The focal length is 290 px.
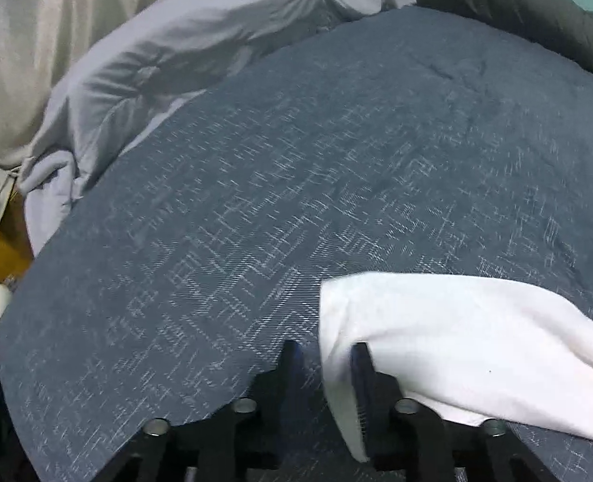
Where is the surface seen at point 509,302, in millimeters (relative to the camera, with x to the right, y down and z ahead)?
(120, 32, 131)

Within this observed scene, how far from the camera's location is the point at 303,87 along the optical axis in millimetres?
315

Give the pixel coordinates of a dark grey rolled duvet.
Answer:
(537, 10)

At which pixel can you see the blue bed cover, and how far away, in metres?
[323, 162], 0.232 metres

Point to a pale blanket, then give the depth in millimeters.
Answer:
[205, 43], 328 millimeters

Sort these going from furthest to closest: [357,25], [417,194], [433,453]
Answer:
[357,25], [417,194], [433,453]

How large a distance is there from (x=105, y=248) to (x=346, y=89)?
0.296m

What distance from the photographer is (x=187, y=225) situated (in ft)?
0.699

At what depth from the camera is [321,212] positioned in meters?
0.202

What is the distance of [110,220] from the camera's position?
0.767 feet

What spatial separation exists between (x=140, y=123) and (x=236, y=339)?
0.314 metres

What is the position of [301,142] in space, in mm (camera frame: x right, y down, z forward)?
(4, -87, 250)

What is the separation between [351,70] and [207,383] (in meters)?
0.378

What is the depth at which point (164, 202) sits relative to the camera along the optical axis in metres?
0.233

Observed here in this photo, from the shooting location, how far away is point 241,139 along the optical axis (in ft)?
0.874

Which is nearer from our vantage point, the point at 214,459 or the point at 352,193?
the point at 214,459

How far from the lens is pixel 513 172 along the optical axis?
20.8cm

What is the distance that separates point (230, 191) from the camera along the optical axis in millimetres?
227

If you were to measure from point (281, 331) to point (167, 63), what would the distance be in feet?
1.195

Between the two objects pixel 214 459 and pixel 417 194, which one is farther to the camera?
pixel 417 194
